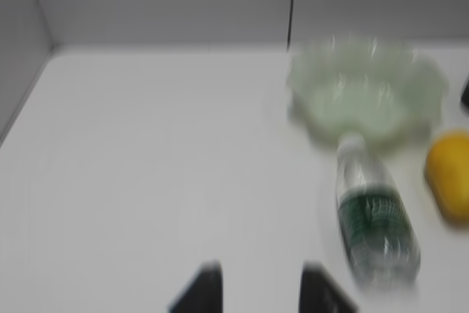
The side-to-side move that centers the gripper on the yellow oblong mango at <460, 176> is 21.1 cm to the right.
